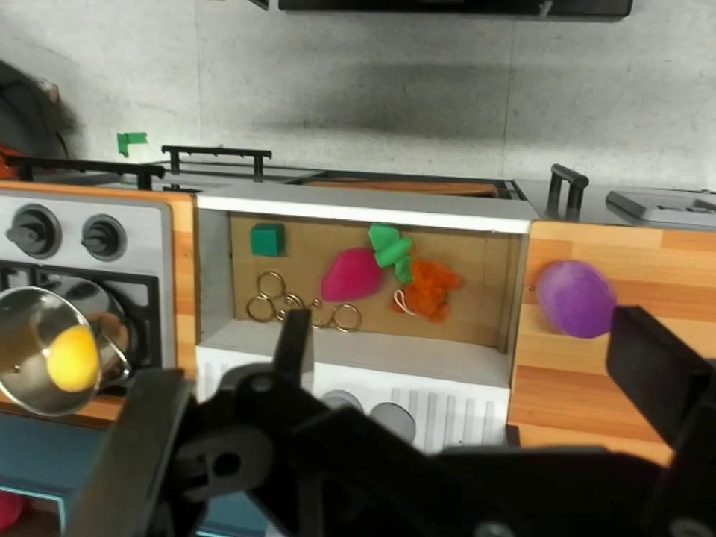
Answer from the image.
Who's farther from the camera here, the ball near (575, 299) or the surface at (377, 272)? The surface at (377, 272).
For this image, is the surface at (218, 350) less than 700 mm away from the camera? Yes.
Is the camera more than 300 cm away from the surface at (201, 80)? No.
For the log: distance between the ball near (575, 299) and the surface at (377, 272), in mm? 221 mm.
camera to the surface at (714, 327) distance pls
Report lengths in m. 0.470 m.
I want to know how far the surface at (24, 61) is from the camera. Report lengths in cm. 122.2 cm.
